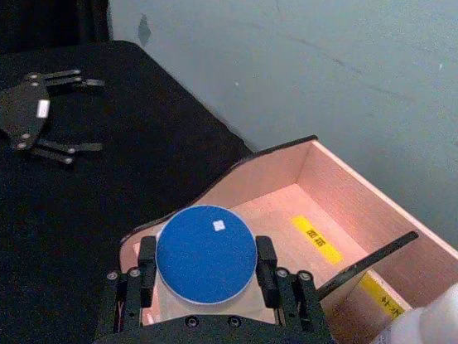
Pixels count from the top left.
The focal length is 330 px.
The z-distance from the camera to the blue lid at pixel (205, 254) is 15.0 centimetres.
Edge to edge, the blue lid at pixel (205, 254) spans 4.7 centimetres.
